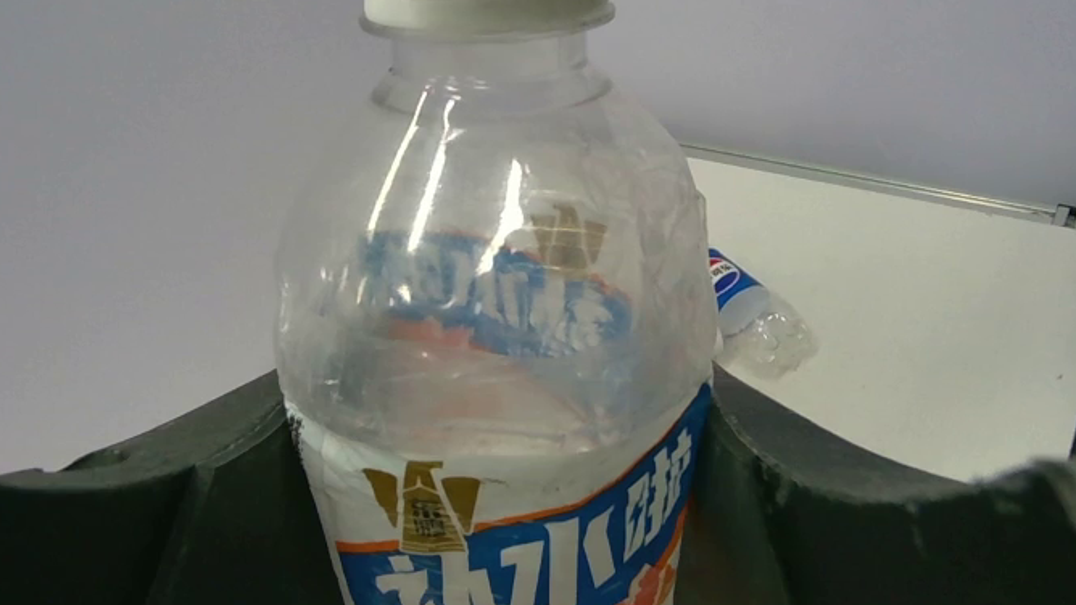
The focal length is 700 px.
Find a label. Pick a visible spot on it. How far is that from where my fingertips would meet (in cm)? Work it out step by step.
Where the fingertips would meet: pixel (514, 330), depth ≈ 14.9 cm
Label: pixel (484, 541), depth ≈ 8.4 cm
Ahead = object depth - fingertip depth = 8.4 - 14.9 = -6.5 cm
Right of the fingertips ≈ -0.2 cm
Down from the fingertips ≈ 1.8 cm
Distance = √(ahead² + right² + down²) = √((-6.5)² + (-0.2)² + 1.8²) = 6.7 cm
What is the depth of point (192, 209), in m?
0.669
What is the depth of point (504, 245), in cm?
8.1
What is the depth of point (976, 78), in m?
0.724
